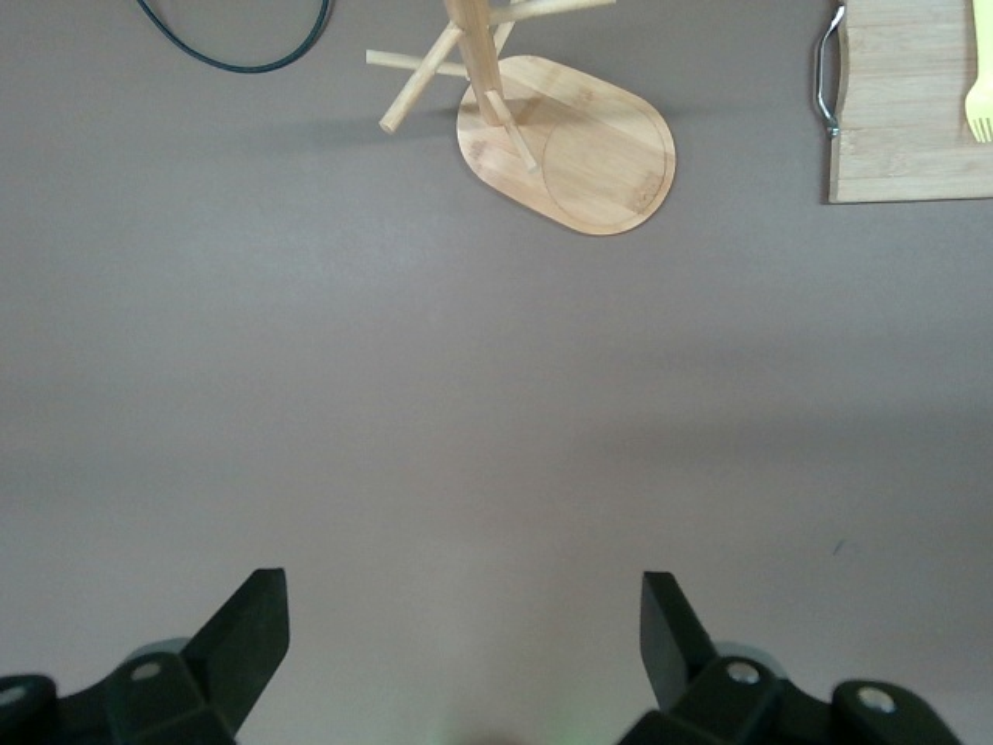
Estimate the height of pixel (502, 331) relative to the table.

approximately 0.0 cm

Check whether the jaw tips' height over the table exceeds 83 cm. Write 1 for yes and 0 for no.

0

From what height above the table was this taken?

approximately 61.9 cm

